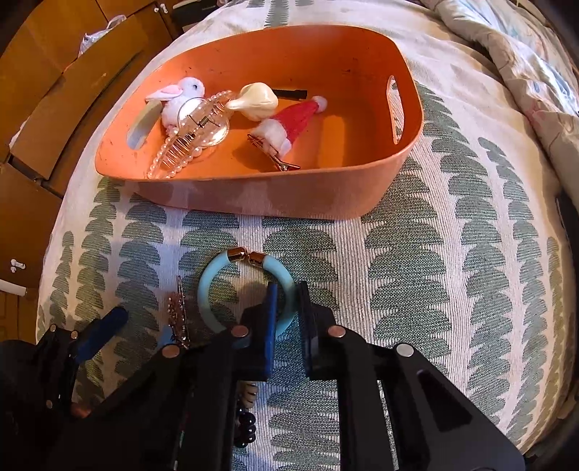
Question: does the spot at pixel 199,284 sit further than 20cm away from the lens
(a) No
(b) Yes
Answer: (a)

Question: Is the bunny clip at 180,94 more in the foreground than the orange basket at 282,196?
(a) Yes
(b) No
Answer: (b)

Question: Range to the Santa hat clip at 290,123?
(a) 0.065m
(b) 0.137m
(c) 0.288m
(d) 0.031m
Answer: (b)

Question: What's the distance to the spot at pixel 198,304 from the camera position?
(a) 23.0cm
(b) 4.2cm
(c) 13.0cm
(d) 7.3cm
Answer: (c)

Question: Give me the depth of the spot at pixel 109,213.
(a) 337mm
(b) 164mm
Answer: (b)

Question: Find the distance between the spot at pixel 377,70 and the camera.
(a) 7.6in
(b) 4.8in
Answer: (b)

